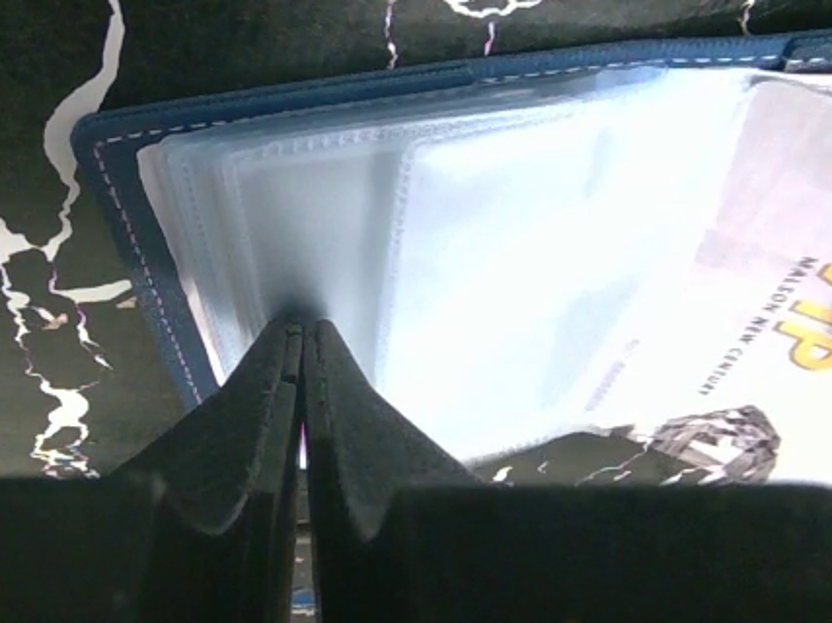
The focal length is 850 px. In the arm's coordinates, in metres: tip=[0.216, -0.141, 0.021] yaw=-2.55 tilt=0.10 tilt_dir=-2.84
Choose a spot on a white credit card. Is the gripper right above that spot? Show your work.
White credit card: at (827, 224)
Going straight down, the gripper lands at: (292, 274)
Error right in the picture ~ 0.081 m
Error up in the picture ~ 0.027 m
Picture right, in the arm's axes = (cos(yaw), sin(yaw)) = (cos(-2.55), sin(-2.55)) = (-0.830, -0.558)
Picture up, in the arm's axes = (-sin(yaw), cos(yaw)) = (0.558, -0.830)
Move = error right * picture right + error up * picture up = 0.081 * (-0.830, -0.558) + 0.027 * (0.558, -0.830) = (-0.052, -0.068) m
Goal = tip + move = (0.216, -0.141) + (-0.052, -0.068) = (0.164, -0.209) m
Length of the move = sqrt((-0.052)**2 + (-0.068)**2) = 0.086 m
Lined up (within 0.02 m)? 0.086 >= 0.02, so no
